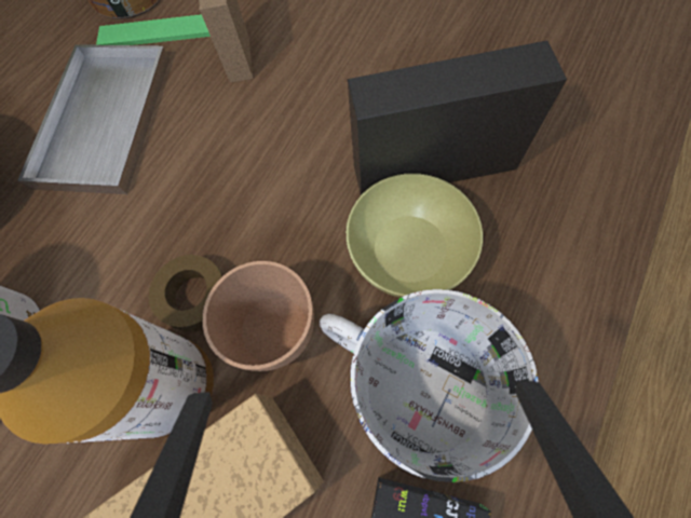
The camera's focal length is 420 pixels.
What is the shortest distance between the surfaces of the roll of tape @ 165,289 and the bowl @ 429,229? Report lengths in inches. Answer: 3.8 inches
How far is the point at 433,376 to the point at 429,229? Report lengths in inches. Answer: 4.4 inches
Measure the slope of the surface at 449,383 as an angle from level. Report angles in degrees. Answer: 0°
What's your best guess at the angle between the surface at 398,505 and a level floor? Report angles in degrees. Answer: 0°
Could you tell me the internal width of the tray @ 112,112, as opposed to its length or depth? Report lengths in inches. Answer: 3.3 inches
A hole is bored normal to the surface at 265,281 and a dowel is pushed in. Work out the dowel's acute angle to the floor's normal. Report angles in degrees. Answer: 80°
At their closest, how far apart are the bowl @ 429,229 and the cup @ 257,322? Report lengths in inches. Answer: 1.5 inches
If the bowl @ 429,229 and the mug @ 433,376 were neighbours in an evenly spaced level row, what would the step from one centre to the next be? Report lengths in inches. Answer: 4.1 inches
